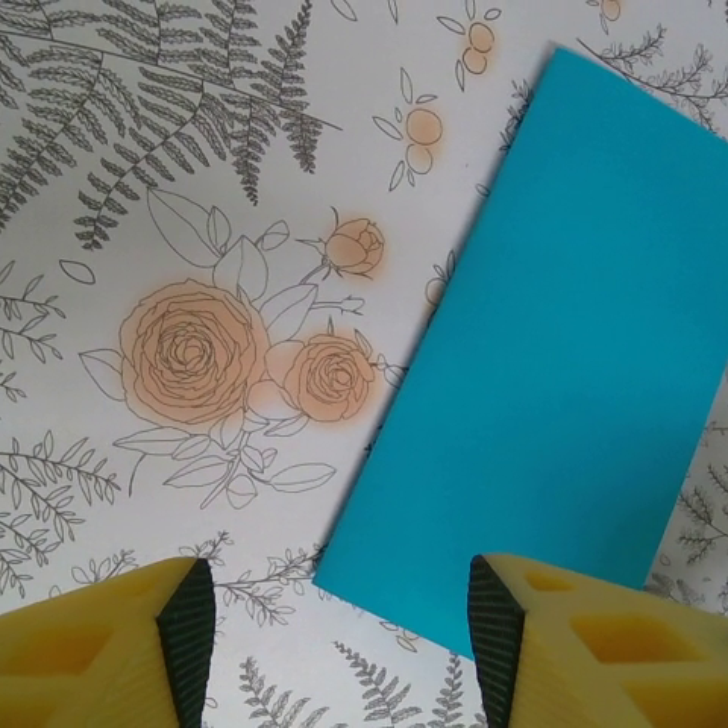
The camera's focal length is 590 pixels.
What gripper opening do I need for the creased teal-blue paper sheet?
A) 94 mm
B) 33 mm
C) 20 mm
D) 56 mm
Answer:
A)
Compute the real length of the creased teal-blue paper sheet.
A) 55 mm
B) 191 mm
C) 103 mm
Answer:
B)
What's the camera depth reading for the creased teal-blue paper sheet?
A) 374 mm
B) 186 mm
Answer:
B)
